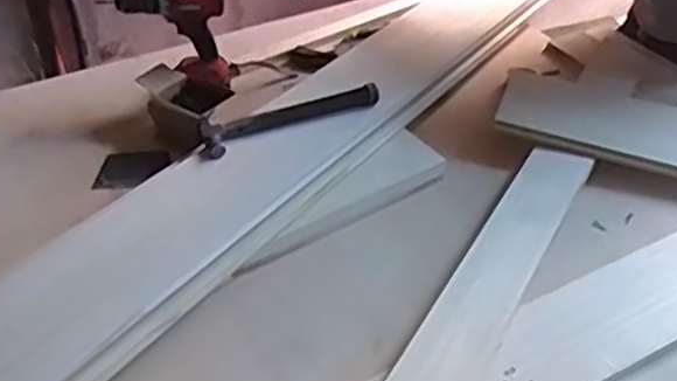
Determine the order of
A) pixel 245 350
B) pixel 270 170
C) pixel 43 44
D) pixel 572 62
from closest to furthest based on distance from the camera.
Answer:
pixel 245 350 < pixel 270 170 < pixel 572 62 < pixel 43 44

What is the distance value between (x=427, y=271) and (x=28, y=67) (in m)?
1.683

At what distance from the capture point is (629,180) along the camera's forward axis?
4.178ft

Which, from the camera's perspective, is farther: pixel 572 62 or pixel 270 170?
pixel 572 62

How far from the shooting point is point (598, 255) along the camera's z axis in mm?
1150

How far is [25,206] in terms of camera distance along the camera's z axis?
1236 mm

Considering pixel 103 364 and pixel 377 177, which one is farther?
pixel 377 177

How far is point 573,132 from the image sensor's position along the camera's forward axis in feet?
4.393

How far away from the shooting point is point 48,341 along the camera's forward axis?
93.2cm

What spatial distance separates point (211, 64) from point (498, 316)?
0.723m

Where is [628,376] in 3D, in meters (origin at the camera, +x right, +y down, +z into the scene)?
(0.372, 0.239, 1.001)

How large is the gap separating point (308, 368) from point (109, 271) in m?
0.295

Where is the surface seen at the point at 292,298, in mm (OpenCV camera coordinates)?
(-61, 142, 1025)

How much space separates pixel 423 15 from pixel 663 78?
477 millimetres

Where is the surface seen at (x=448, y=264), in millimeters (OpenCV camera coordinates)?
(158, 106, 1114)

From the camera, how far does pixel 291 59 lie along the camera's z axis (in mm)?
1615

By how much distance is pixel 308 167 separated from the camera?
1199 millimetres

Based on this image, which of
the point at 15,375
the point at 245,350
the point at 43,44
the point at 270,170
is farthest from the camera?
the point at 43,44

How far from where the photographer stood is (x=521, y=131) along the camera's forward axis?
133.5cm

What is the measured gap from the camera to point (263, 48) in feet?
5.309

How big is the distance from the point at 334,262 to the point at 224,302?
6.23 inches

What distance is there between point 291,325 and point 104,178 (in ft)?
1.638
